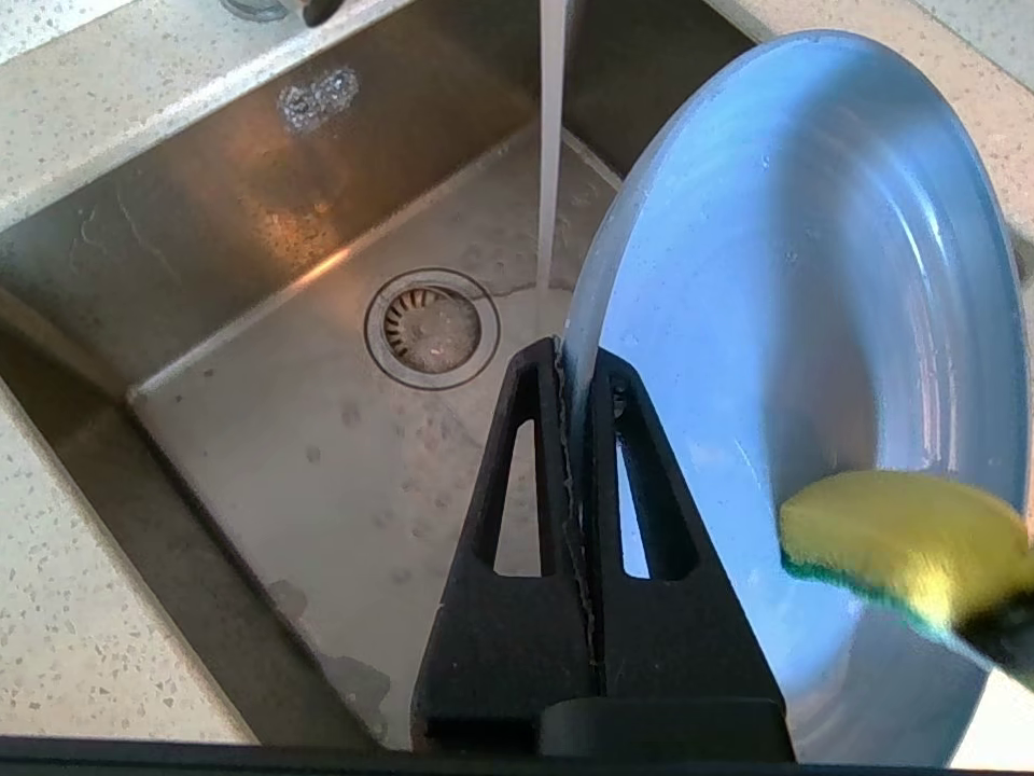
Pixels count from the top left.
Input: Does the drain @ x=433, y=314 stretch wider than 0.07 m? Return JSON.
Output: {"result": true}
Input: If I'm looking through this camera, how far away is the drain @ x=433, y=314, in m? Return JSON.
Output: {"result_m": 0.622}
